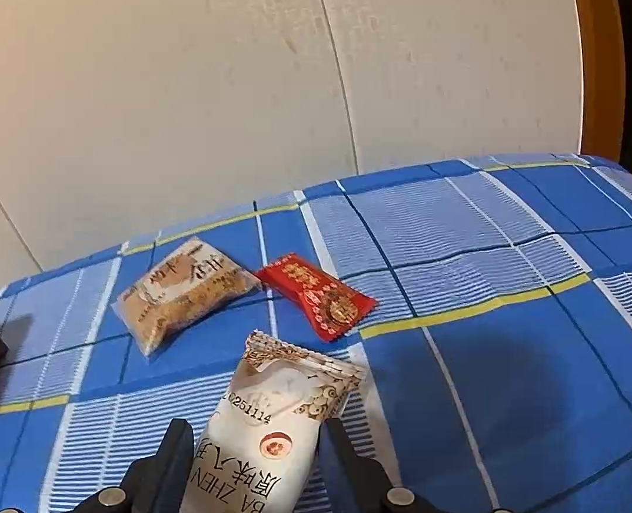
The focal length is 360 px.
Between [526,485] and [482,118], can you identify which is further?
[482,118]

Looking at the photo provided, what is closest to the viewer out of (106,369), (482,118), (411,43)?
(106,369)

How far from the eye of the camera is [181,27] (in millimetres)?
266

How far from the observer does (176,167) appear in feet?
1.105

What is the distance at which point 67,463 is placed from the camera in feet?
0.437

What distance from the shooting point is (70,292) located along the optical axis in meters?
0.269

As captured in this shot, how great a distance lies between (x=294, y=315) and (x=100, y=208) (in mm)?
267

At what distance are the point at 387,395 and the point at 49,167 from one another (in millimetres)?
372

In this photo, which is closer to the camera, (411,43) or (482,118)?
(411,43)

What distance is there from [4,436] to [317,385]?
214mm

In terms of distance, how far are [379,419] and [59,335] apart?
241 mm

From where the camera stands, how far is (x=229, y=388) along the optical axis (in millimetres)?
122

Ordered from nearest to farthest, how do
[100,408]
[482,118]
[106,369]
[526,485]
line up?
[526,485]
[100,408]
[106,369]
[482,118]

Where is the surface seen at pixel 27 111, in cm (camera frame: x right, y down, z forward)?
(-27.1, -16.6, 25.7)

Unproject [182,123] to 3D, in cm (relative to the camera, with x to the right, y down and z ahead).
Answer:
(-12.0, -13.4, 31.6)

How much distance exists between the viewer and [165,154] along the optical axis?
327mm

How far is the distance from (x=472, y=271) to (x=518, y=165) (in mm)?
189

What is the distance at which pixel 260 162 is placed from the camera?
35.6cm

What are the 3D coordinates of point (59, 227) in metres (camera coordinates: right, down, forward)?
(-0.280, -0.047, 0.330)

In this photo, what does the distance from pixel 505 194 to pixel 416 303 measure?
15.9 centimetres

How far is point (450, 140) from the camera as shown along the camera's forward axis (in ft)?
1.253

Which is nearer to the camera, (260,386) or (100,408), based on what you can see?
(260,386)

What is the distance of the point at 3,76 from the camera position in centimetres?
22.6
